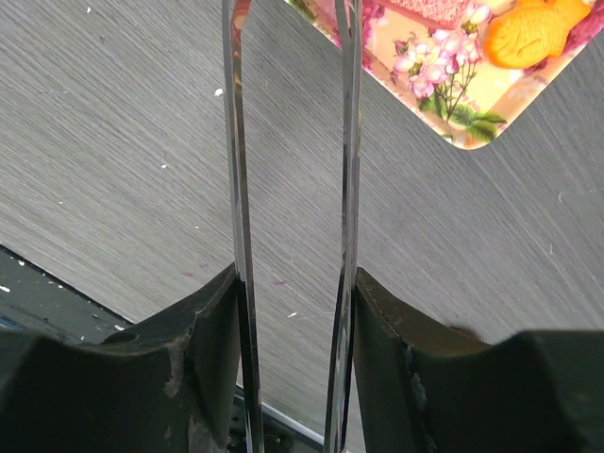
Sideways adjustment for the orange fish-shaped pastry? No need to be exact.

13 centimetres to the right

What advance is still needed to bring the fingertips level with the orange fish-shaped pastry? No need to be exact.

13 centimetres

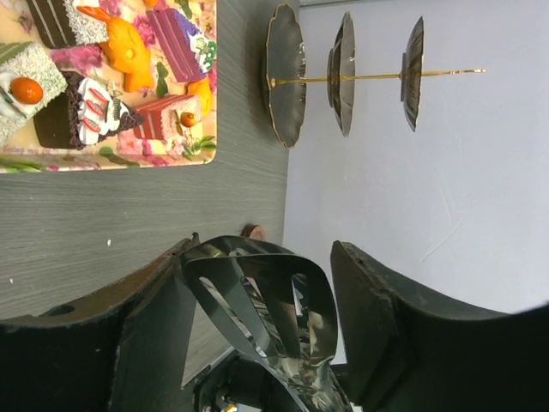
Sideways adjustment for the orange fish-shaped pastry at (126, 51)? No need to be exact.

11 centimetres to the left

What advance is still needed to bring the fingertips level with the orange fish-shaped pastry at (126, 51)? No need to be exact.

18 centimetres

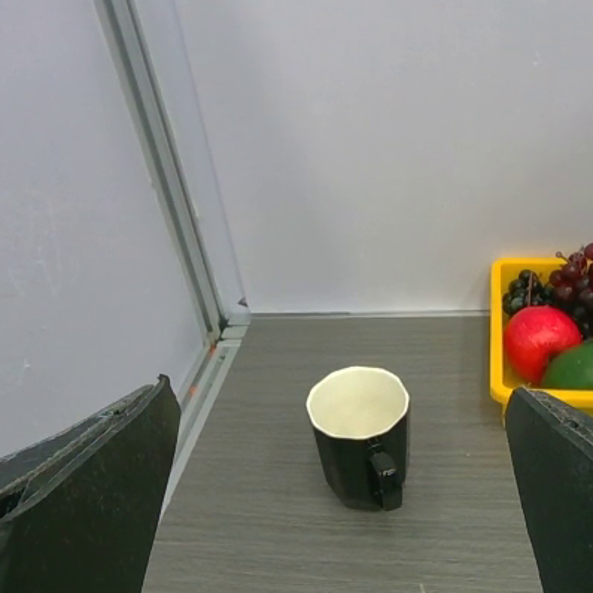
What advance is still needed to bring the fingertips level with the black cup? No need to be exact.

20 centimetres

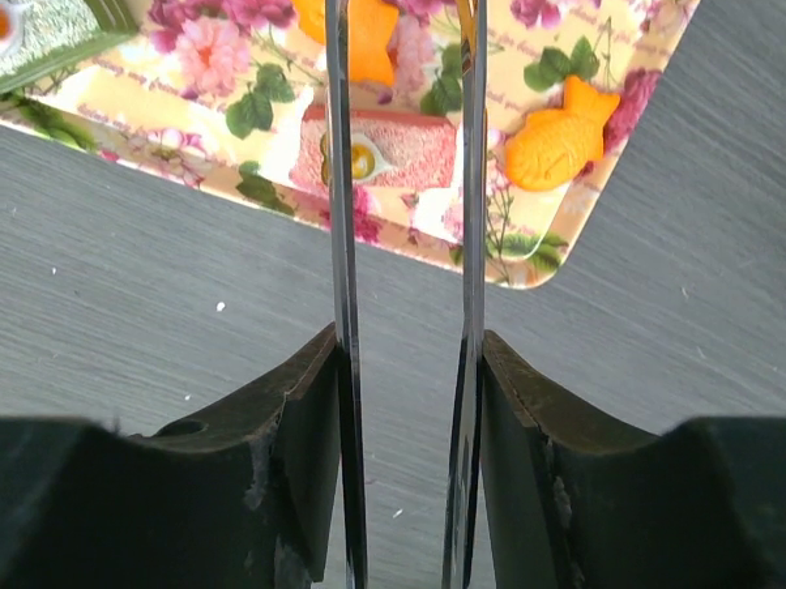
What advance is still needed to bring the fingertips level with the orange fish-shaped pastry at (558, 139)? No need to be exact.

12 centimetres

